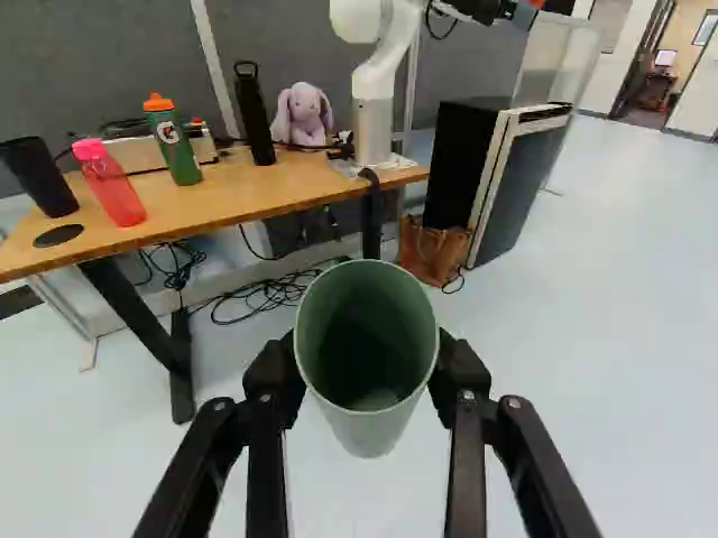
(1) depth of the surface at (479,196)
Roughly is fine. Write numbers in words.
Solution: one hundred thirty-one centimetres
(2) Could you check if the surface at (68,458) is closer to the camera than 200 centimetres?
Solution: yes
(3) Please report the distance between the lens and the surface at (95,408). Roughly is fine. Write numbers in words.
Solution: ninety-five centimetres
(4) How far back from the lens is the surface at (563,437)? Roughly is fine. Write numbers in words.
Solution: eighty-seven centimetres
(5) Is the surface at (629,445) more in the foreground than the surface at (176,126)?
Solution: no
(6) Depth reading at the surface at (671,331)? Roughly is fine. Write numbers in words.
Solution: one hundred nineteen centimetres
